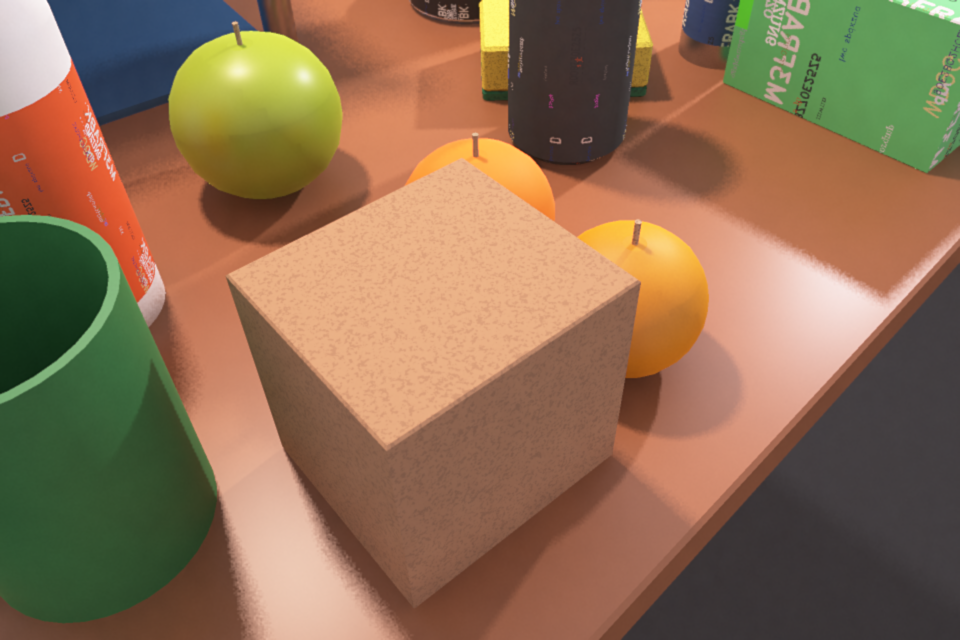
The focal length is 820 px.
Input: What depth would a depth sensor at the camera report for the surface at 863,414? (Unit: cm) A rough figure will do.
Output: About 137cm
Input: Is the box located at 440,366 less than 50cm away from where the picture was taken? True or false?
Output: True
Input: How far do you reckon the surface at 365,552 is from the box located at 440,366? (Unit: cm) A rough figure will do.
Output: About 9cm
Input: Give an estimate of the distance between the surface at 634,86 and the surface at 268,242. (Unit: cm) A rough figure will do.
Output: About 23cm
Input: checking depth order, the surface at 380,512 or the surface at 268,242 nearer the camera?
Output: The surface at 380,512
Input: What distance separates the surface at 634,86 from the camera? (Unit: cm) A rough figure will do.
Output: About 47cm
